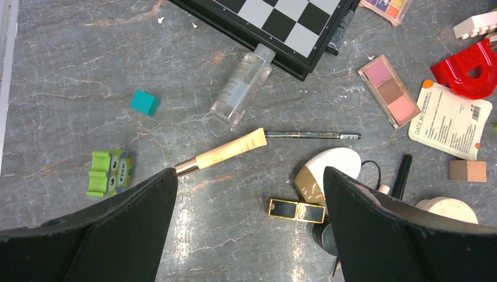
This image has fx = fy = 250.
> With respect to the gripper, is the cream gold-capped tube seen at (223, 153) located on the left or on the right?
left
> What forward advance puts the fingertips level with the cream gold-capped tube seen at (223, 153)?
around 12.0 centimetres
